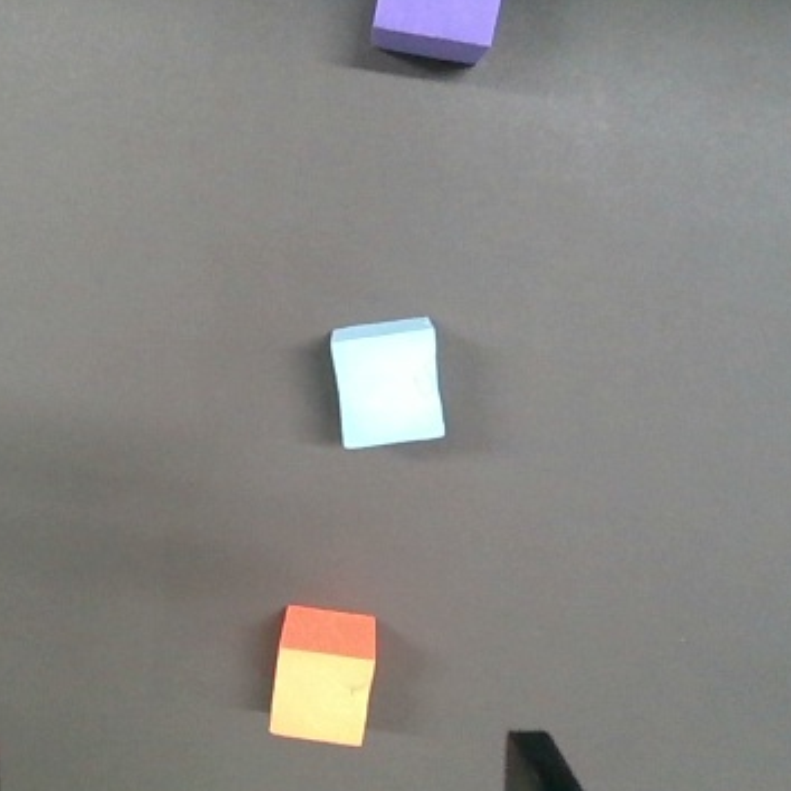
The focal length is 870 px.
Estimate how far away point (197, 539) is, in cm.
58.2
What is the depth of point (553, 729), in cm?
59.9
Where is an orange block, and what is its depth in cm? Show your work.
Pixel: (327, 644)
Edges: (315, 741), (333, 610)
Size in pixels = √((333 − 315)² + (741 − 610)²) = 132 px
Actual size ≈ 8.4 cm
Depth = focal length × actual size ÷ size in pixels = 870 × 8.4 ÷ 132 = 55.4 cm
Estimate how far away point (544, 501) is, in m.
0.558
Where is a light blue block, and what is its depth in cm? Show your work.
Pixel: (387, 376)
Edges: (338, 389), (436, 377)
Size in pixels = √((436 − 338)² + (389 − 377)²) = 99 px
Actual size ≈ 5.5 cm
Depth = focal length × actual size ÷ size in pixels = 870 × 5.5 ÷ 99 = 48.3 cm
